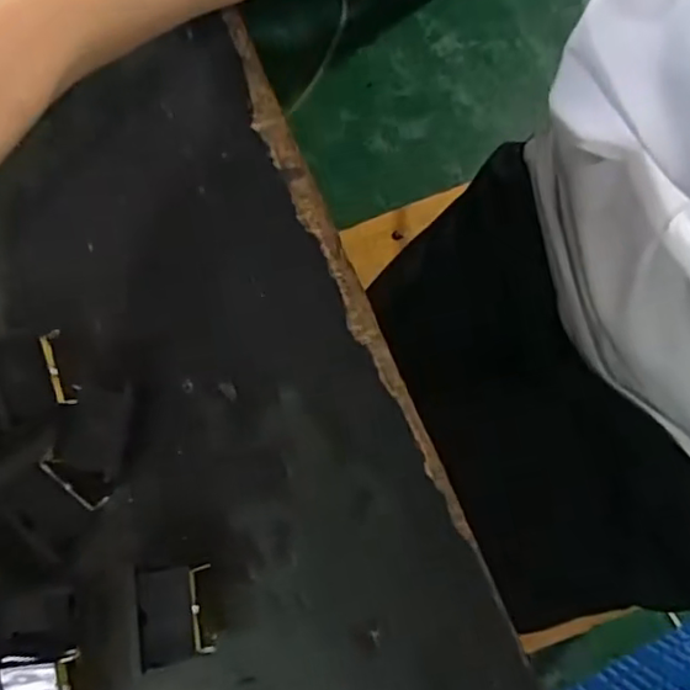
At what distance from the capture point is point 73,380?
27.3 cm

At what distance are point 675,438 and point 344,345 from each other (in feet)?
0.774

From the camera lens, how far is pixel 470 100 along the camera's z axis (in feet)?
3.496

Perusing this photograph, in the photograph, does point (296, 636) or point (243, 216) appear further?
point (243, 216)

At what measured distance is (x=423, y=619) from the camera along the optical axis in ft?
0.841

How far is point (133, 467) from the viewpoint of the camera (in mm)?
269

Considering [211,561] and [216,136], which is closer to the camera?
[211,561]

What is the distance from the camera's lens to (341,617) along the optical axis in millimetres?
259

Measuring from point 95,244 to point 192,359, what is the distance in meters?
0.063

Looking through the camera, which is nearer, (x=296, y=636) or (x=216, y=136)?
(x=296, y=636)

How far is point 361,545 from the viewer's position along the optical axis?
0.264 meters

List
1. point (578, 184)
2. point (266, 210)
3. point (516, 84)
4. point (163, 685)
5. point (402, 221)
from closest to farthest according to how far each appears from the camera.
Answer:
point (163, 685)
point (266, 210)
point (578, 184)
point (402, 221)
point (516, 84)

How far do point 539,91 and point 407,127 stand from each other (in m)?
0.207

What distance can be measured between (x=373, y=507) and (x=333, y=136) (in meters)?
0.886

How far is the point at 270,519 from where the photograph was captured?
266mm

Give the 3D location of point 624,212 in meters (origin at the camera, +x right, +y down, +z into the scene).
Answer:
(0.151, -0.072, 0.379)

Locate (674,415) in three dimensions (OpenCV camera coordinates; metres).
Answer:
(0.187, 0.040, 0.398)

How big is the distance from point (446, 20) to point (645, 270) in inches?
34.26

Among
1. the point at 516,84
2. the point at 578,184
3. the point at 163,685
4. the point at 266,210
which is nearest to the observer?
the point at 163,685

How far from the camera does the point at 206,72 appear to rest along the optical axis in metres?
0.298

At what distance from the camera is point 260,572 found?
26.3 centimetres

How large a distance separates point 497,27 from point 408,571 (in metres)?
1.065

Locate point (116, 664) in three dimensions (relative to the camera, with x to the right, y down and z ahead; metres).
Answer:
(-0.084, 0.117, 0.257)
